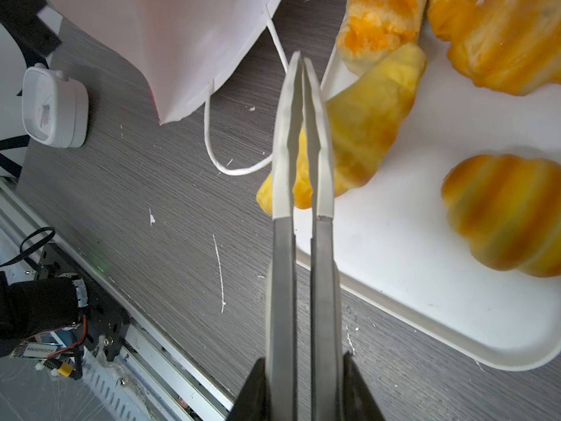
Printing this photo line by line beginning at the top, would the ridged roll start printing later than the yellow croissant?
=> yes
With the camera held level facing north, which way from centre lies the white timer, east or west?
=> west
Which side edge of the image does the ridged roll manage to be nearer to than the white timer, left or right?
=> right
Someone directly behind the camera, looking where it looks, wants to face the ridged roll. Should they turn left or right?
=> right
If I pad the canvas so the yellow croissant ends up centred, which side needs no padding, left or right?
=> left
Would `dist(the white timer) < dist(the ridged roll)` evaluate to true, with dist measured from the camera?
=> no
